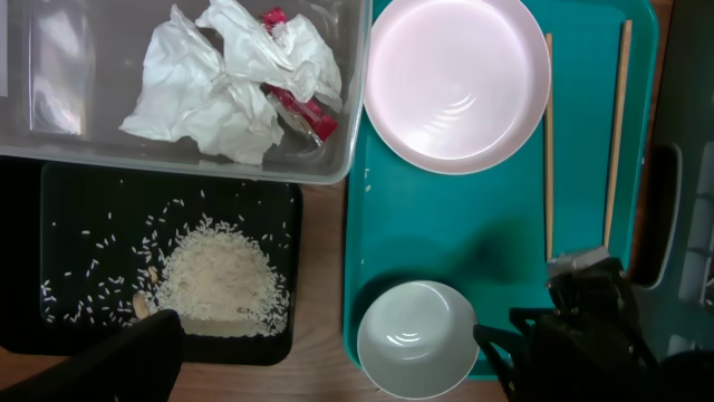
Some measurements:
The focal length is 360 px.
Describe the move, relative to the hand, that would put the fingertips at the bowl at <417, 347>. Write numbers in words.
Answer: Right by sixty-five millimetres, down by two hundred forty-five millimetres, forward by two hundred fifteen millimetres.
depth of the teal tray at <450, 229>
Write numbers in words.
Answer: Three hundred eighty-five millimetres.
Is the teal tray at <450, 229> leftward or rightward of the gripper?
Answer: Right.
